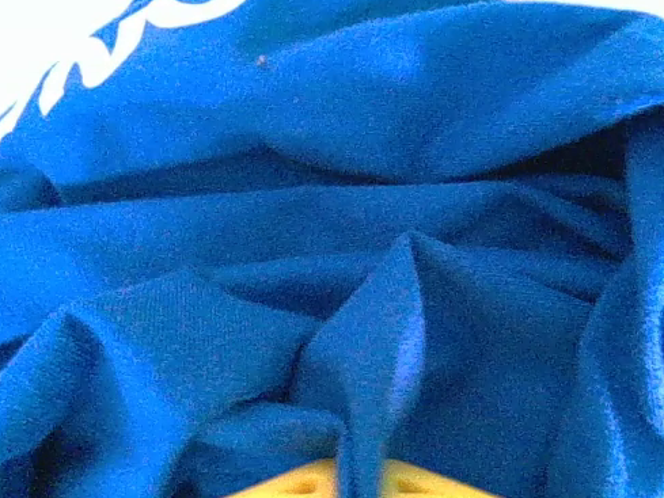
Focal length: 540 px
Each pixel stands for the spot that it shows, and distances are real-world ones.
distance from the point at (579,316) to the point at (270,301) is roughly 0.06 m
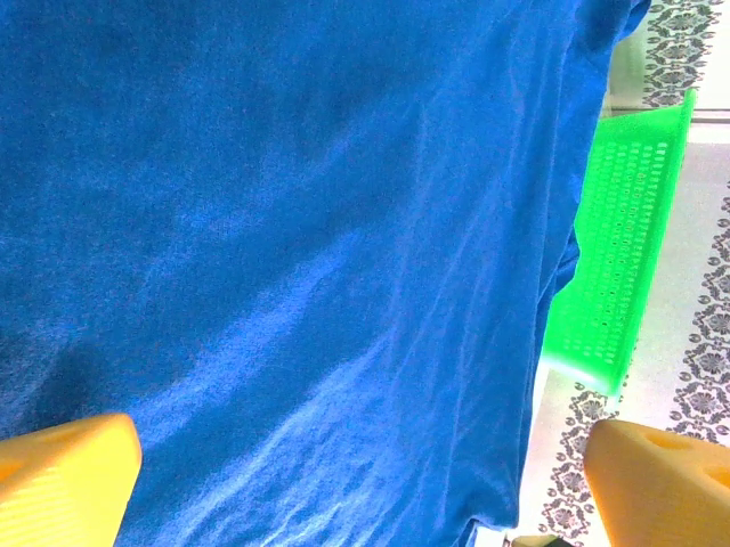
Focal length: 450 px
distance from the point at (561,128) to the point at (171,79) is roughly 0.37 m
